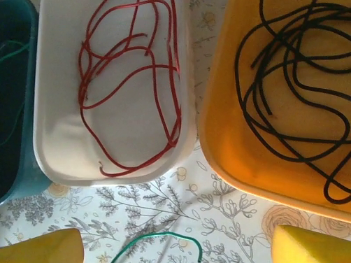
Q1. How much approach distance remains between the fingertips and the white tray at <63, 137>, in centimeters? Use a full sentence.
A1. Moving straight along its axis, the tool tip reaches the level of the white tray at <63, 137> after 19.8 cm.

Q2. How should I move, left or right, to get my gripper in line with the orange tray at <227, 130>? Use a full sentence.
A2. Compared with the jaws, the orange tray at <227, 130> is off to the right.

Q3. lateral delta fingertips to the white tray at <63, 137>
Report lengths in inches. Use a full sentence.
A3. Seen from the wrist camera, the white tray at <63, 137> is offset from the fingertips by 4.7 in left.

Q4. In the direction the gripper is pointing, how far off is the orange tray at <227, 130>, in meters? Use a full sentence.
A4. The axial distance from the jaws to the orange tray at <227, 130> is 0.153 m.

